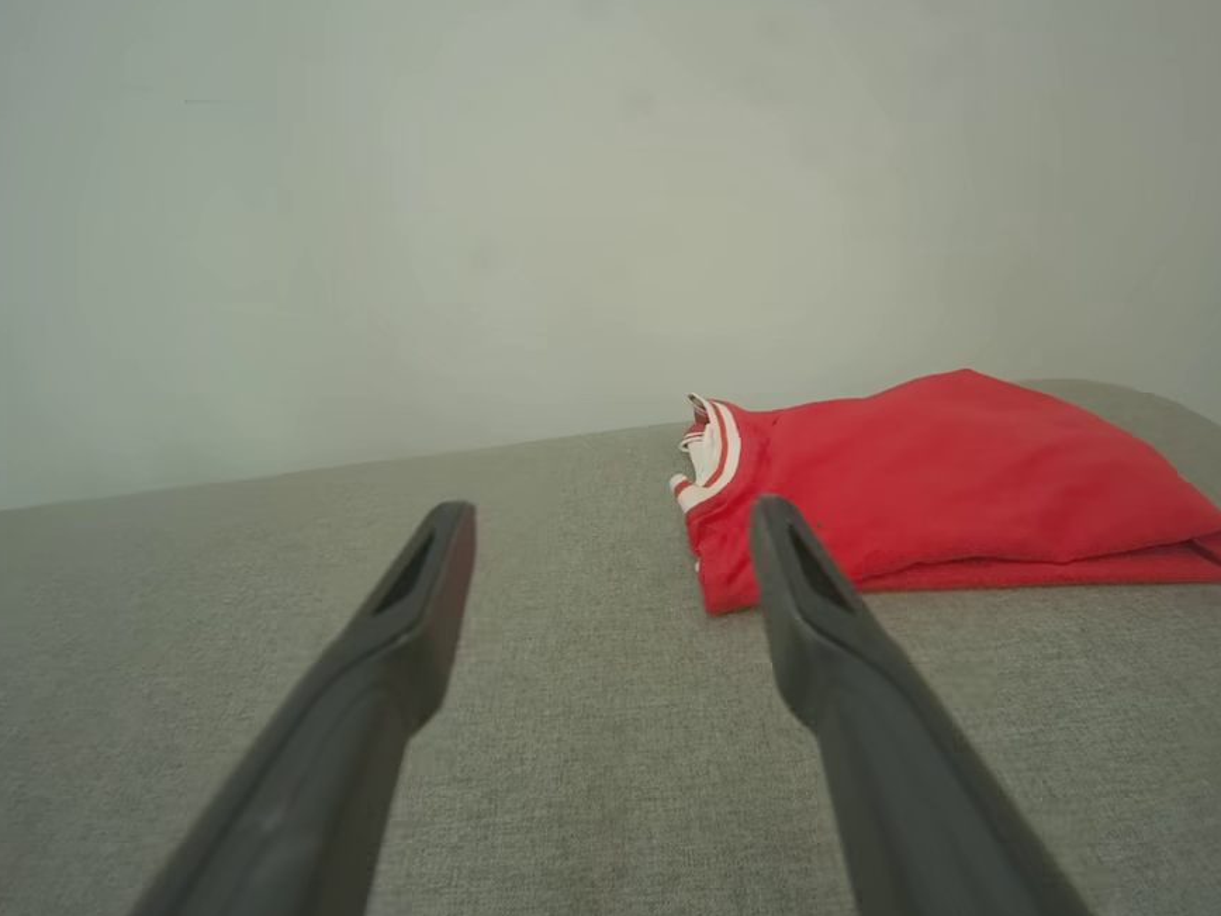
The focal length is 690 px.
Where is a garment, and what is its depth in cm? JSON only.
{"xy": [965, 486], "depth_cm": 27.6}
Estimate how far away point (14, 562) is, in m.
0.375
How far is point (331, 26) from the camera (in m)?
0.472
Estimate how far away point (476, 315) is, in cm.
55.7
